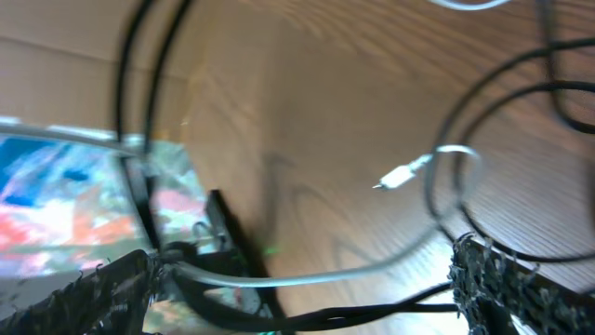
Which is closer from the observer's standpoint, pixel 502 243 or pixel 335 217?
pixel 502 243

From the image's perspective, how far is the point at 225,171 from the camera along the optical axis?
0.677 meters

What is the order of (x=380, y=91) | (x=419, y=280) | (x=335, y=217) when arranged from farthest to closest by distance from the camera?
(x=335, y=217)
(x=380, y=91)
(x=419, y=280)

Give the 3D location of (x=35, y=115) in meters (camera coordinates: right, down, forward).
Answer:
(-0.659, -0.127, 0.760)

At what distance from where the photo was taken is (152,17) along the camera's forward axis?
29.97 inches

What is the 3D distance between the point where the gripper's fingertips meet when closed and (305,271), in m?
0.359

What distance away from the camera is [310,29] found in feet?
1.509

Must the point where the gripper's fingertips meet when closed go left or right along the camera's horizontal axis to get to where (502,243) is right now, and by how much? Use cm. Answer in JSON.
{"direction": "right", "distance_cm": 16.7}

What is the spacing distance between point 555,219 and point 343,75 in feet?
0.884

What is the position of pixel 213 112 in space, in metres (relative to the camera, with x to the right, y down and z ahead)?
(-0.204, -0.135, 0.756)

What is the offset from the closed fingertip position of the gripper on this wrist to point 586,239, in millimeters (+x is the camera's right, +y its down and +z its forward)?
(197, 15, 107)

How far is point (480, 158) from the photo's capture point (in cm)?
25.8

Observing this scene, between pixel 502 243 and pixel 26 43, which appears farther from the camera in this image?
pixel 26 43

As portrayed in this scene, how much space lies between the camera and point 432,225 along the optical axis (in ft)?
0.942

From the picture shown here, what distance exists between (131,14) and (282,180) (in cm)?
60.2

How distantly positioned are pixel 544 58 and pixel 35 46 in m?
0.926

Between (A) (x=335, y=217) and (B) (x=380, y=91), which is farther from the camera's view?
(A) (x=335, y=217)

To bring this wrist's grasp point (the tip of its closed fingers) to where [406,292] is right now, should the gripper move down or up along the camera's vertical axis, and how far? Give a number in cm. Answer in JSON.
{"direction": "down", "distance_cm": 9.3}

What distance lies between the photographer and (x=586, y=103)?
0.206m

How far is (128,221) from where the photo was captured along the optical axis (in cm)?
106.9

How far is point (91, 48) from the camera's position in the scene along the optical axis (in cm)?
73.7

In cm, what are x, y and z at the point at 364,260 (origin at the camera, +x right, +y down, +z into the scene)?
(8.1, 10.9, 34.9)

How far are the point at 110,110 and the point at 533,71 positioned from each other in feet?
3.047

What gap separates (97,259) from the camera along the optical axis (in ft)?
3.556

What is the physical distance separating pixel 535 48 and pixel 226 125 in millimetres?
571

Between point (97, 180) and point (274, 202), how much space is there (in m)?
0.721

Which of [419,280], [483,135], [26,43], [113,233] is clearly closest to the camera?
[483,135]
